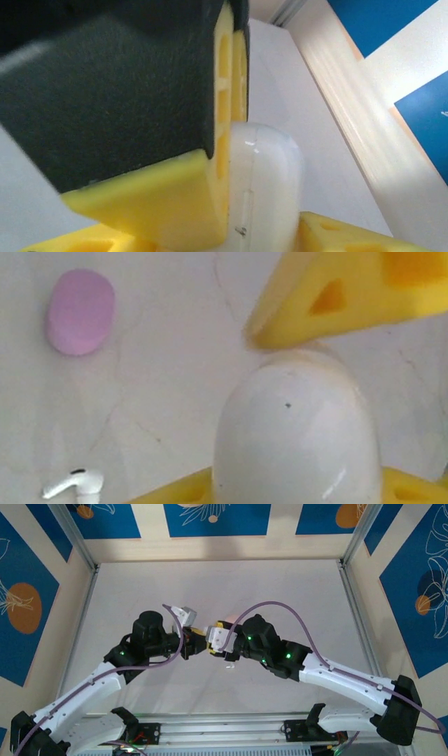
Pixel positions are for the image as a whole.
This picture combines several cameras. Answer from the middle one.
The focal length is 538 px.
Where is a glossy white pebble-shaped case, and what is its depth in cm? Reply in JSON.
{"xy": [295, 478], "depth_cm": 5.8}
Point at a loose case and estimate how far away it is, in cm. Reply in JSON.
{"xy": [78, 312], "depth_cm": 34.6}
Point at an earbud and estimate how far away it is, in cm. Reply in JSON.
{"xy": [76, 485], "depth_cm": 30.1}
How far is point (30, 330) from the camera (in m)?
0.351
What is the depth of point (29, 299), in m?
0.363
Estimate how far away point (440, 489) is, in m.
0.078
